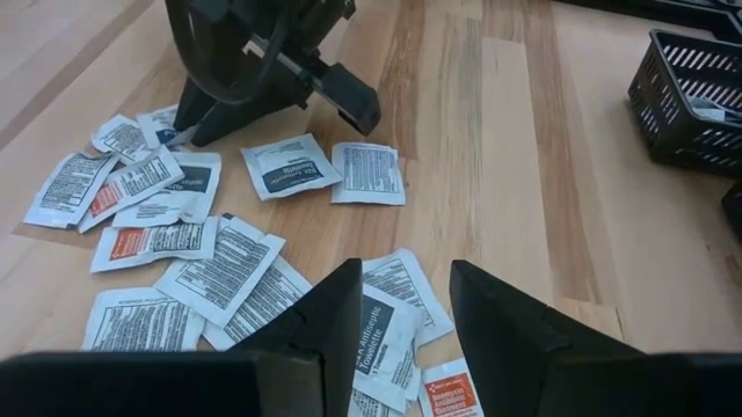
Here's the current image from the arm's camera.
Suppose a check flags an error unless the thin white packet near <137, 181> sits left of the gripper from the camera's view. Would the check pass?
1. no
2. yes

2.

Which way, right or left, should a helper shove the thin white packet near <137, 181>, as seen by the camera, so the gap between it and the gripper shrinks?
1. right
2. left

1.

